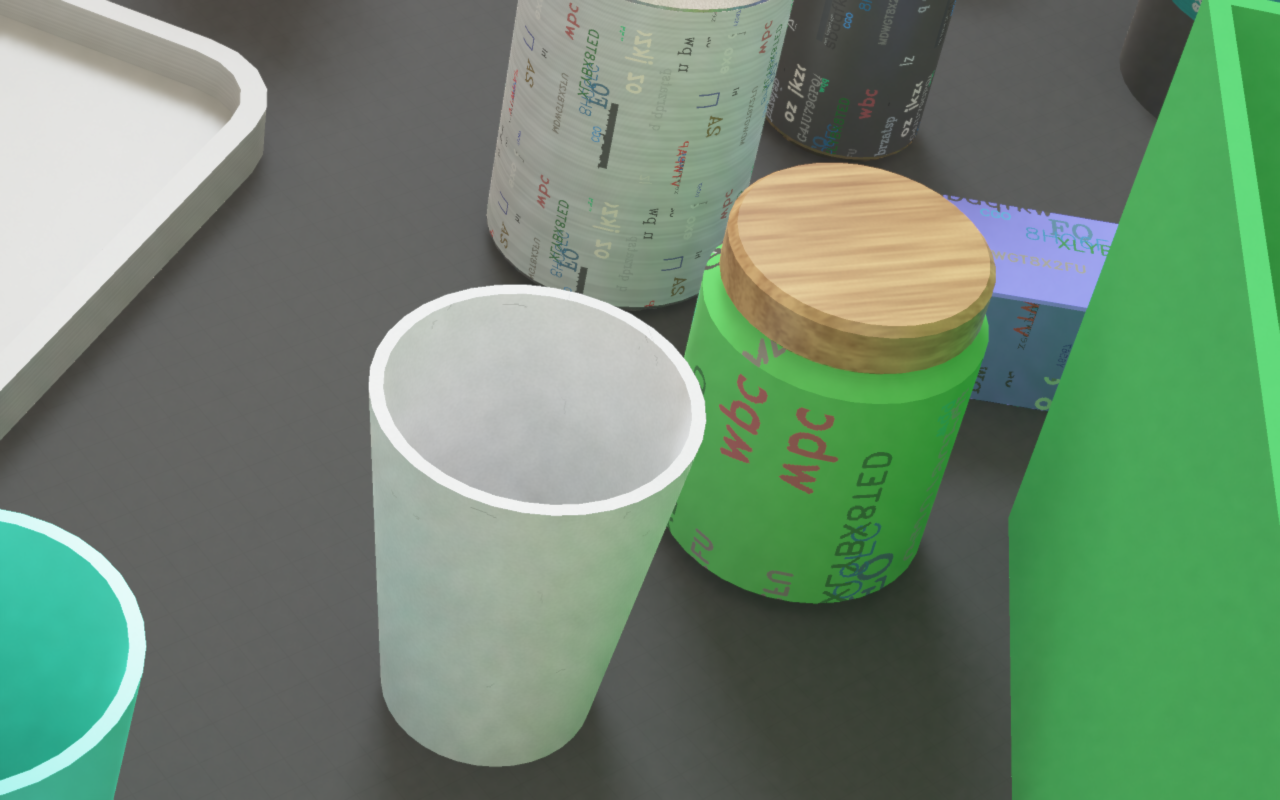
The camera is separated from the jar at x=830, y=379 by 55.8 cm.
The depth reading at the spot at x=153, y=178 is 69.3 cm.
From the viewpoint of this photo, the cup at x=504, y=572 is 50.1 cm away.
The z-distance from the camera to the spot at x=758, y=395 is 56.7 cm.
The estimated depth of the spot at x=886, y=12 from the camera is 71.8 cm.
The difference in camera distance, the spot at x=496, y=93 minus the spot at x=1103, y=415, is 20.0 cm.
